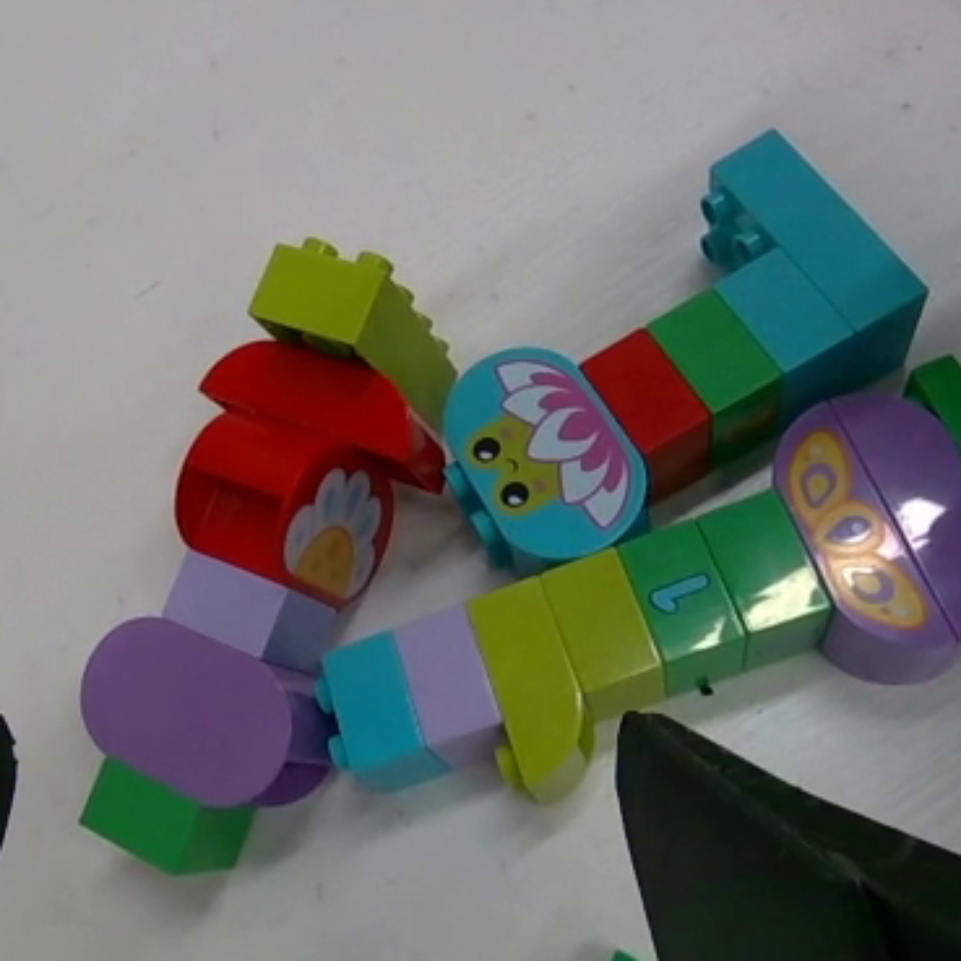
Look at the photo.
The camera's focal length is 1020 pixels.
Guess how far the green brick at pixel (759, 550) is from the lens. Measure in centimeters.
~23.0 cm
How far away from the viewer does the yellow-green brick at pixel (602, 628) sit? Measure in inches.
~9.3 in
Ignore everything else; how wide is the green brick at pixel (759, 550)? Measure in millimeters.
~19 mm
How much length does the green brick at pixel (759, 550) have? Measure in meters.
~0.038 m
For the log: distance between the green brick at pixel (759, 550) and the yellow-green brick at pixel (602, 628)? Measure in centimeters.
~3.9 cm
